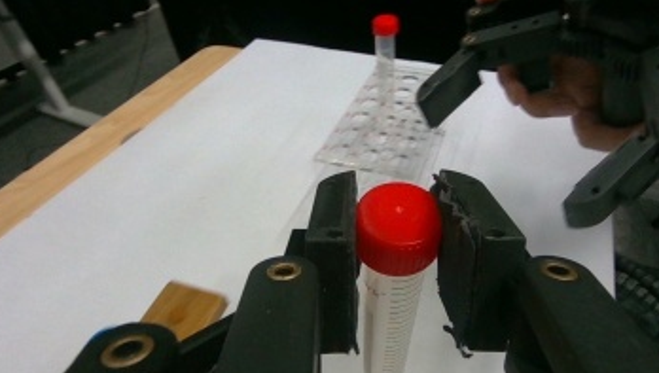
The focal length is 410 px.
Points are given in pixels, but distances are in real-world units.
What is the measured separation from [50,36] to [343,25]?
5.453 ft

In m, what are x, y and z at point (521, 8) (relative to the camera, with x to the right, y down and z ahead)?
(0.101, -0.094, 0.210)

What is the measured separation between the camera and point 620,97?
0.625 feet

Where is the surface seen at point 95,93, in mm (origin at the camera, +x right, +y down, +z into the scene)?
(-1006, -401, 1850)

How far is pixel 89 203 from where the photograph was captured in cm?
41.1

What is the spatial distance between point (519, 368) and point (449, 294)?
0.071 feet

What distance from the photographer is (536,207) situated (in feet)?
1.157

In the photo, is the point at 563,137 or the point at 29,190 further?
the point at 29,190

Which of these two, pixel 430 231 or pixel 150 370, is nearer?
pixel 150 370

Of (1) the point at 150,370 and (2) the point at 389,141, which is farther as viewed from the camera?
(2) the point at 389,141

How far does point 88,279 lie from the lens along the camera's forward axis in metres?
0.344

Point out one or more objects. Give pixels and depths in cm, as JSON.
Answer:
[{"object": "red-capped tube", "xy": [392, 286], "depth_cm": 9.9}, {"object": "white table", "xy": [192, 184], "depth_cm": 41.8}]

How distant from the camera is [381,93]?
1.243 ft

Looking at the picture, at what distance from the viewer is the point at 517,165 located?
0.394 m

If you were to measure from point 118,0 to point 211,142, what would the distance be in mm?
2277

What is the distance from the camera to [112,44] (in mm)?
2218

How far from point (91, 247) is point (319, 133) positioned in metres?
0.243

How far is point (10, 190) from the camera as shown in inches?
18.46
